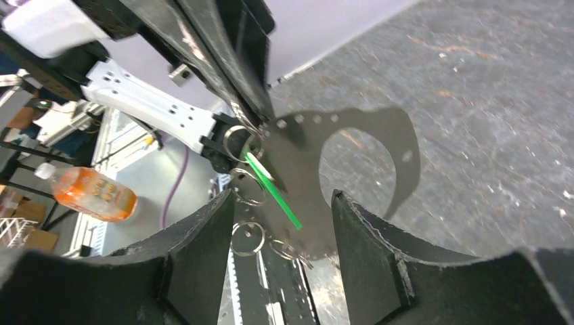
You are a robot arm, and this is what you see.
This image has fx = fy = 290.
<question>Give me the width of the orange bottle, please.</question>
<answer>~93mm.</answer>
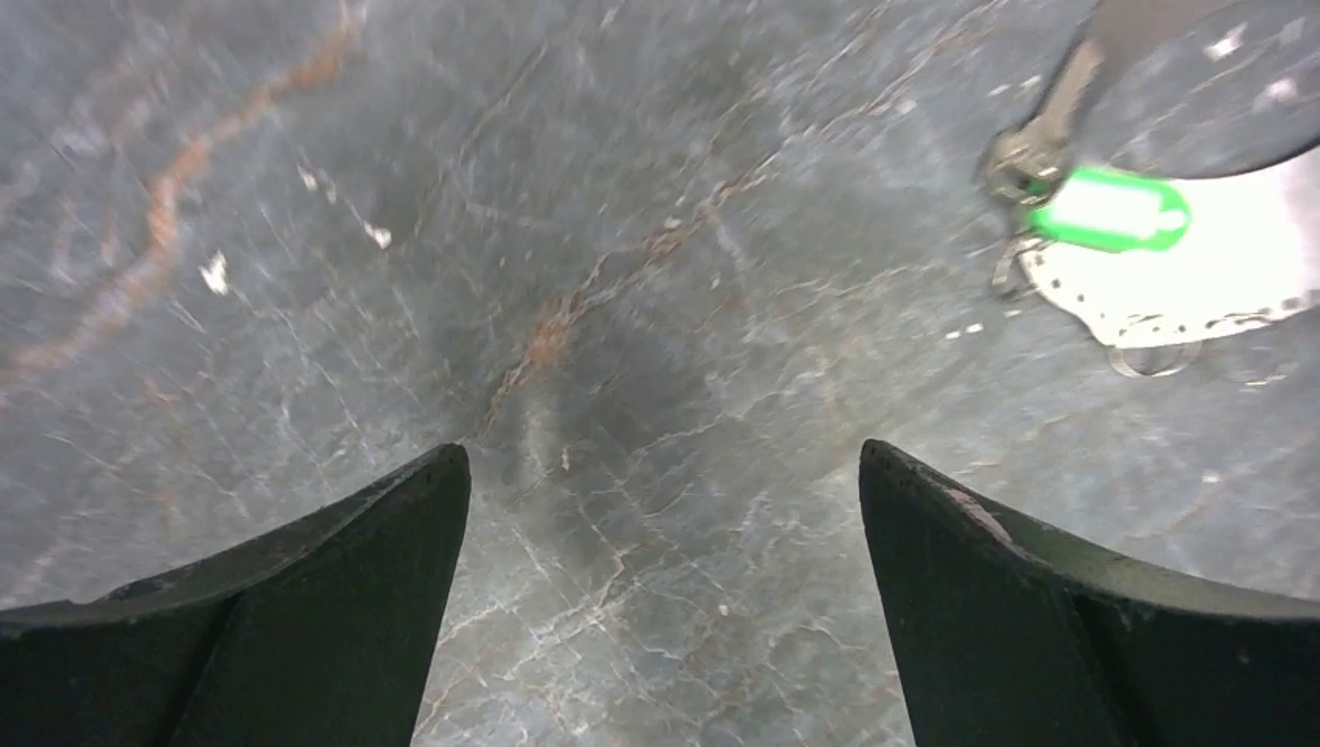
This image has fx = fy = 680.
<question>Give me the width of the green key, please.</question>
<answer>~24mm.</answer>
